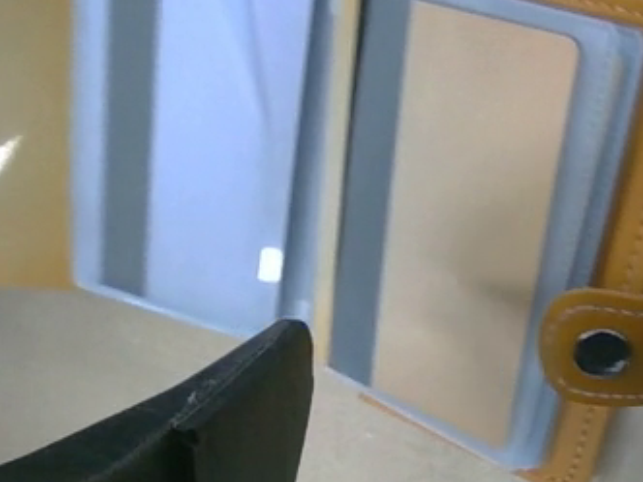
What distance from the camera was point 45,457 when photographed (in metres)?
0.095

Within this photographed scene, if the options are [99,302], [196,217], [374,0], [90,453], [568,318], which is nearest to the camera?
[90,453]

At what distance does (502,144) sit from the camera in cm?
15.3

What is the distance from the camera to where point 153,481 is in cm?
9.1

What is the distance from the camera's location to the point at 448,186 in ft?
0.537

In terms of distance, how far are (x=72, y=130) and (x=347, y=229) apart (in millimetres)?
76

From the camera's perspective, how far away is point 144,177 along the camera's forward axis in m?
0.218

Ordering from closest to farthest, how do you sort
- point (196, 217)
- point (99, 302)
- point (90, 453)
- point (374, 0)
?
point (90, 453), point (374, 0), point (196, 217), point (99, 302)

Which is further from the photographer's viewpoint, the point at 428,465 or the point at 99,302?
the point at 99,302

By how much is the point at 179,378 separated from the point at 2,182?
0.070m

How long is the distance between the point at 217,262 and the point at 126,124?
39 millimetres

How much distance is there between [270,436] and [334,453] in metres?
0.098

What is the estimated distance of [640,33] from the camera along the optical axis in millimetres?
135

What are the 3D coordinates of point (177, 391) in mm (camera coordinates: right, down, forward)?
(-18, 19, 114)

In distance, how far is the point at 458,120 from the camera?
159mm

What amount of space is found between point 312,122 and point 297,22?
2.1 cm

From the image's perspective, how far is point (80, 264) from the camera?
0.753ft

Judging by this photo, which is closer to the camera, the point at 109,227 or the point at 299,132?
the point at 299,132

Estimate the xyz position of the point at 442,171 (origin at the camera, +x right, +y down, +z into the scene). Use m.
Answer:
(0.024, -0.014, 0.164)

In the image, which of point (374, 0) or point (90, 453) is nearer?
point (90, 453)

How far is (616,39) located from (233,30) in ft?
0.285

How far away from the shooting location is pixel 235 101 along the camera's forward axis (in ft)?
0.639

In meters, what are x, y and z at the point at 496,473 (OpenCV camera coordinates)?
(0.041, 0.054, 0.192)
